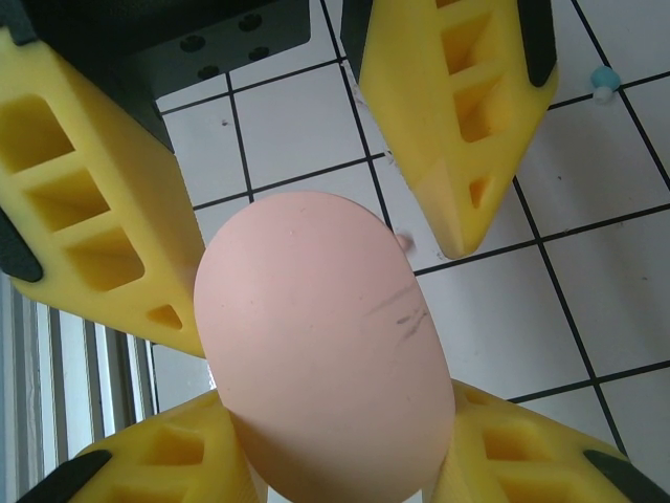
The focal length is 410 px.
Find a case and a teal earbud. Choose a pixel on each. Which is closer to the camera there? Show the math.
Case: pixel (314, 345), depth ≈ 7.0 cm
Teal earbud: pixel (602, 82), depth ≈ 30.9 cm
Compare the depths: 7.0 < 30.9
Answer: case
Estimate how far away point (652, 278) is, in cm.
27.9
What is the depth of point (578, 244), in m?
0.291
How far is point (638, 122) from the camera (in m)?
0.308
